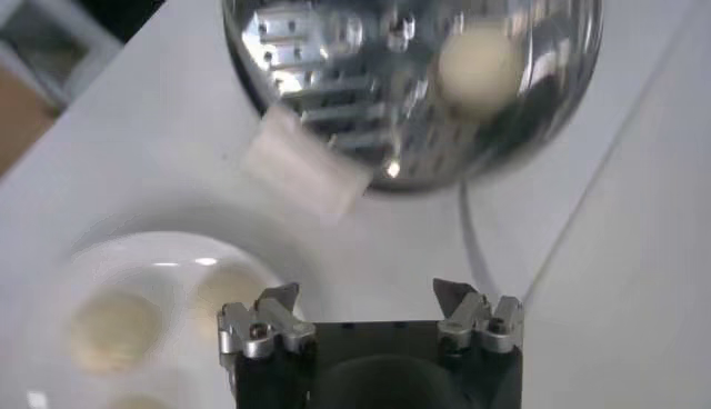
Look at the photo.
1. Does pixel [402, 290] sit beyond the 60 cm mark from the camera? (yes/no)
No
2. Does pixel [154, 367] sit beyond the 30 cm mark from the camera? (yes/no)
Yes
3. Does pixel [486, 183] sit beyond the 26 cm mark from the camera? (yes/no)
Yes
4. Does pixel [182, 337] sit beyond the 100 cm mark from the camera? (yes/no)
No
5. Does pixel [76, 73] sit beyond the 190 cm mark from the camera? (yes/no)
No
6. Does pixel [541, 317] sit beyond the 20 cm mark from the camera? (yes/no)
Yes
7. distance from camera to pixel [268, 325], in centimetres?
Around 15.6 cm
